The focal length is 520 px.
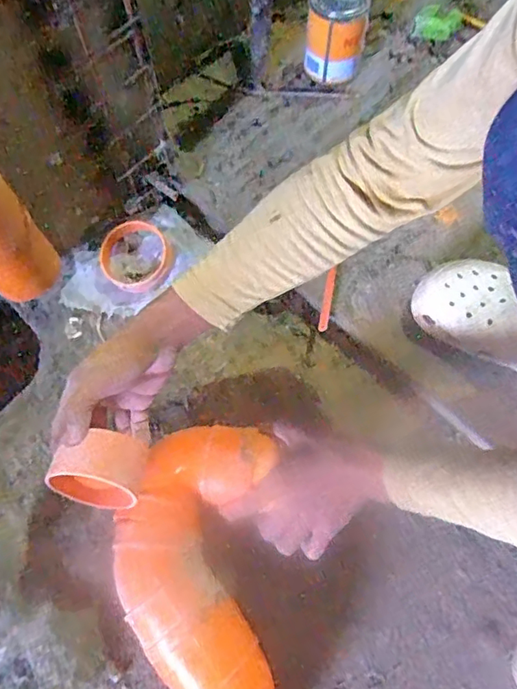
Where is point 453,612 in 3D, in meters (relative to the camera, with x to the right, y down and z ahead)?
(0.203, 0.279, 0.550)

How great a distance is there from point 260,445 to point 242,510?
0.214 feet

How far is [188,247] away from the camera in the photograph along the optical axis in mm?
694

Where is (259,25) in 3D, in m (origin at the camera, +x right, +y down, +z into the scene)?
(0.001, -0.452, 0.725)

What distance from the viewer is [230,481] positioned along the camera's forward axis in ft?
1.708

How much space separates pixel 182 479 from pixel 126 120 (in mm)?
417

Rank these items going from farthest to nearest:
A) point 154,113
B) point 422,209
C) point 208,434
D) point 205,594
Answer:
point 154,113 → point 208,434 → point 205,594 → point 422,209

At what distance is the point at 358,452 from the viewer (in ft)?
1.643

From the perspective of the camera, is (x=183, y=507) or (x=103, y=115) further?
(x=103, y=115)

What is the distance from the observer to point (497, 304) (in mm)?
584

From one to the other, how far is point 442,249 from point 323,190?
0.265 meters

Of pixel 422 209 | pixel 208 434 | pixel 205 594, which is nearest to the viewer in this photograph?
pixel 422 209

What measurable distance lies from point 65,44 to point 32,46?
35mm

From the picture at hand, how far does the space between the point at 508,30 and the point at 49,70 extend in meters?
0.419

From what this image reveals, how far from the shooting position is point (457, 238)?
0.628 m

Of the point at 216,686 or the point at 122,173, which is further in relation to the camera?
the point at 122,173

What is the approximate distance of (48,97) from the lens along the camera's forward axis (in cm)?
53.6

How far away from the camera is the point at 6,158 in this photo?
1.829ft

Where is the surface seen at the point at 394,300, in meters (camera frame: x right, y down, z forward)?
(0.170, -0.055, 0.650)

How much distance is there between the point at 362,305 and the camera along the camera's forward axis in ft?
2.151

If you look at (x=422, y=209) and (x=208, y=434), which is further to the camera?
(x=208, y=434)

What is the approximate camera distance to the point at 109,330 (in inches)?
26.30

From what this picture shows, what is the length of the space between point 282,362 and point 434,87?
1.215ft
